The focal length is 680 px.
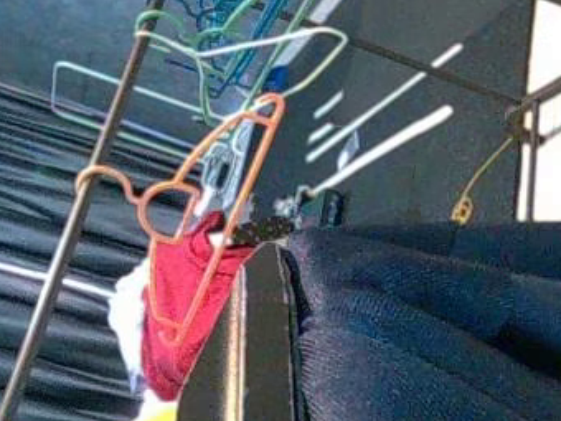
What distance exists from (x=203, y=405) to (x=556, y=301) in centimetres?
5.3

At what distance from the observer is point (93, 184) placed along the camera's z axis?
81.5 cm

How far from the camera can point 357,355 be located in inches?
3.05

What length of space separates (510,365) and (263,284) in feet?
0.111

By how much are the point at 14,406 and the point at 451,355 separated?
666mm

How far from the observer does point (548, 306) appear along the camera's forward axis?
0.098 meters

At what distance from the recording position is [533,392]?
0.083 metres

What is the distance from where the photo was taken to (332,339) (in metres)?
0.082

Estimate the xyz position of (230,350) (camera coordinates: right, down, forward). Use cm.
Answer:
(-0.6, 1.7, 8.3)

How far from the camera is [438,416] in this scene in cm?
6.9

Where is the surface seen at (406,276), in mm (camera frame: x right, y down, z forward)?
(17, 9, 93)

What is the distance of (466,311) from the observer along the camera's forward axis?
94 millimetres

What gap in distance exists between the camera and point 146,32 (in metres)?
0.810

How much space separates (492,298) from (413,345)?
22 mm

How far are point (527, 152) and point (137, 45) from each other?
0.672m

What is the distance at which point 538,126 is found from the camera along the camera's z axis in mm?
1096

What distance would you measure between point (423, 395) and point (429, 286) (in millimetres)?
24

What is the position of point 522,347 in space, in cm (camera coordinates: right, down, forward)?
(3.3, 1.9, 9.6)
